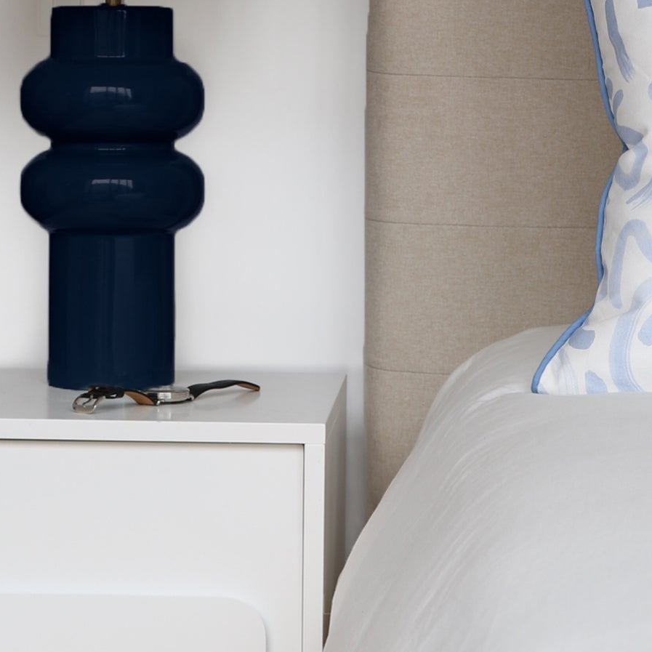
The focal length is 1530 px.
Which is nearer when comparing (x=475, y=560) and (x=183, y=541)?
(x=475, y=560)

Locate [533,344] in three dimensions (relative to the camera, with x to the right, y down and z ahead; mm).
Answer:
(189, 17, 1387)

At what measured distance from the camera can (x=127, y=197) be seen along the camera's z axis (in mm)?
1579

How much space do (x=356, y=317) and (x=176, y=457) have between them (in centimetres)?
45

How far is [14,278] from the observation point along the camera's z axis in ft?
6.04

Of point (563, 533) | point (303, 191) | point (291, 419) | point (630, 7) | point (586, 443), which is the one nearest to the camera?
point (563, 533)

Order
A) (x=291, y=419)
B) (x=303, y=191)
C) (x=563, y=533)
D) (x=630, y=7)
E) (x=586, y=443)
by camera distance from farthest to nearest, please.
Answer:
(x=303, y=191) → (x=291, y=419) → (x=630, y=7) → (x=586, y=443) → (x=563, y=533)

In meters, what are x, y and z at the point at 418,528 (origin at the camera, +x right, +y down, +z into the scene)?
(0.06, 0.14, 1.02)

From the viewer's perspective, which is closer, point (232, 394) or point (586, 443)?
point (586, 443)

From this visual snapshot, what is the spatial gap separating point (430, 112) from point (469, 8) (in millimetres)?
118

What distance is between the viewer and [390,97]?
166cm

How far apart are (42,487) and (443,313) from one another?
482 millimetres

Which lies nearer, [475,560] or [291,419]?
[475,560]

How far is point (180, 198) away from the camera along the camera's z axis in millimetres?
1610

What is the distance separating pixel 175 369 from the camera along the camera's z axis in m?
1.79

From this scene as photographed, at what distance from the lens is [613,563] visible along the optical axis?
0.68m

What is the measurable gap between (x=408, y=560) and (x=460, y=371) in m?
0.52

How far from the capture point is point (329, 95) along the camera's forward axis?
1.80 metres

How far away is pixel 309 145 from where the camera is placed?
5.92 ft

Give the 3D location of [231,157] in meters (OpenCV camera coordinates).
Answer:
(-0.11, -0.20, 1.81)

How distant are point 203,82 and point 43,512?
592 mm

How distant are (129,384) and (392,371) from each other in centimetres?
28

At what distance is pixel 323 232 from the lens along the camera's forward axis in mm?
1806
